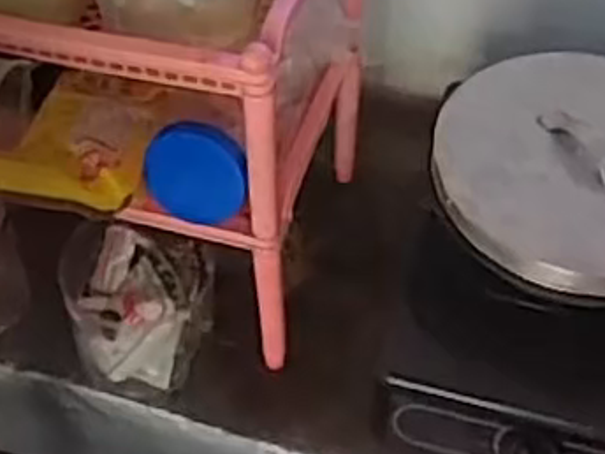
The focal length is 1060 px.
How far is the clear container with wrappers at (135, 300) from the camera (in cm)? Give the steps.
Endpoints: (135, 228), (137, 396)
True size ~ 15.5 cm
Size in the image = sqrt((137 - 135)**2 + (396 - 228)**2) = 168 px
Distance = focal length * true size / size in the image = 1060 * 15.5 / 168 = 97.8 cm
